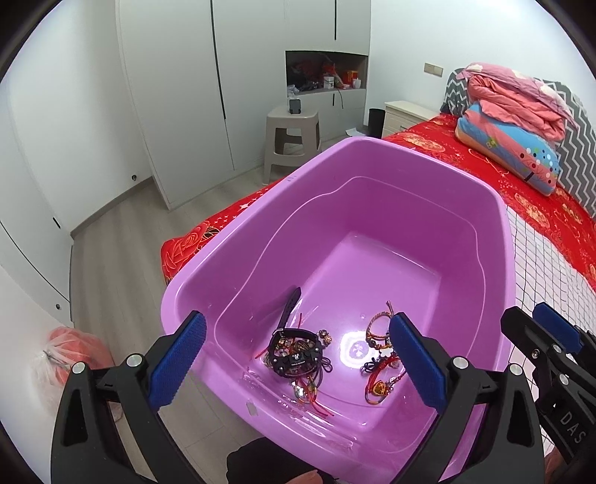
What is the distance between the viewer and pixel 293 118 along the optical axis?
3.603 ft

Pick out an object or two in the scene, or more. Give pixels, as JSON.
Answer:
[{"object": "black watch", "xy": [295, 353]}, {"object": "bracelets", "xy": [381, 360]}, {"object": "purple tub", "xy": [499, 238]}]

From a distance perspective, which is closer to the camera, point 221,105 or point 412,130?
point 412,130

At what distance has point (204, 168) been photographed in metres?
1.305

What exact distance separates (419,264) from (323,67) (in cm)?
213.4

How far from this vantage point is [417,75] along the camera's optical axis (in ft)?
4.435

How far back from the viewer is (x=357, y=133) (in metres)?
2.016

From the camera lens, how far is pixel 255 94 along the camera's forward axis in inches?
47.10

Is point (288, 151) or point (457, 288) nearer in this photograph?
point (457, 288)

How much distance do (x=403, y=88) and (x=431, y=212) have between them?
6.614 feet

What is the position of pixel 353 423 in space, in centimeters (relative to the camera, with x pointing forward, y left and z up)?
(21.8, -6.9, -21.8)

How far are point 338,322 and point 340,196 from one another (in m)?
0.186

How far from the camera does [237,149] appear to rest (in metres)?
1.385

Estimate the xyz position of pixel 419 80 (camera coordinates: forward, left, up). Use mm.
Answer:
(1374, -1052, 1462)

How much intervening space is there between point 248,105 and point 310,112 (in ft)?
1.343

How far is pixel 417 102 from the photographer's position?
153.5cm

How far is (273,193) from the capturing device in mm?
217

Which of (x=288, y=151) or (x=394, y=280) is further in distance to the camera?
(x=288, y=151)
